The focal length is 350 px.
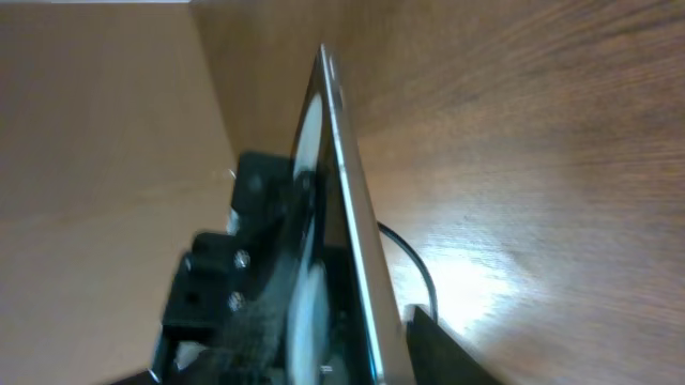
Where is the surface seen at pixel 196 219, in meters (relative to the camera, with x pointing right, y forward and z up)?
(-0.333, 0.806, -0.066)

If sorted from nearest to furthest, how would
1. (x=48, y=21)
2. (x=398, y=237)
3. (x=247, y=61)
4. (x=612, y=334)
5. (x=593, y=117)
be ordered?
1. (x=593, y=117)
2. (x=612, y=334)
3. (x=398, y=237)
4. (x=247, y=61)
5. (x=48, y=21)

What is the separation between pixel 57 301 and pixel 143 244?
18.2 centimetres

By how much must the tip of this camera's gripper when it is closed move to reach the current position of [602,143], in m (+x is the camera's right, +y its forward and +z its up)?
(0.166, 0.123, 0.065)

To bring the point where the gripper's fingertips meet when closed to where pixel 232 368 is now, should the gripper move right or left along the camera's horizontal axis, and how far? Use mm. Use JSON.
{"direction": "left", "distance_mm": 21}

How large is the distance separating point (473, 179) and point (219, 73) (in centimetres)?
64.3

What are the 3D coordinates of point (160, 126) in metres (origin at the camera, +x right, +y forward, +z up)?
(-0.398, 0.767, 0.144)

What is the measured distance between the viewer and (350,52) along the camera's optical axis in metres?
0.392

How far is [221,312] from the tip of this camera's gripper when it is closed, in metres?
0.087

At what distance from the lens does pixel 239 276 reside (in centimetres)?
16.7

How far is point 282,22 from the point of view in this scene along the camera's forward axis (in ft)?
1.620

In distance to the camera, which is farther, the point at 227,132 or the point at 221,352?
the point at 227,132

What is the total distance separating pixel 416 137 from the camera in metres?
0.344

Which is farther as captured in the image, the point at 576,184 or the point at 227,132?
the point at 227,132

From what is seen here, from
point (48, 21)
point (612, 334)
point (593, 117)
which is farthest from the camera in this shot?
point (48, 21)

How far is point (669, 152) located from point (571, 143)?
50mm

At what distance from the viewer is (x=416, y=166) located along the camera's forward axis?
354 mm

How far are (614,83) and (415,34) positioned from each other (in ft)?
0.536

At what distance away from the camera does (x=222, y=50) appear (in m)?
0.711

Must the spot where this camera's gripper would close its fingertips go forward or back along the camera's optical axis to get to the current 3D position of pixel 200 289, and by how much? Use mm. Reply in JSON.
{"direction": "forward", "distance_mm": 72}

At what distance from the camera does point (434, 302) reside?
0.385 m

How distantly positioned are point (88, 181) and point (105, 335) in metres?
0.323

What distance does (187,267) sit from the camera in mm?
171

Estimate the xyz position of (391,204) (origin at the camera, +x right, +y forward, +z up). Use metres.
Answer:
(0.060, 0.404, -0.015)

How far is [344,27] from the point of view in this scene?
0.389 metres

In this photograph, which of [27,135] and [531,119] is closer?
[531,119]

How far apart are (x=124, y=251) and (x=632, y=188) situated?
838 mm
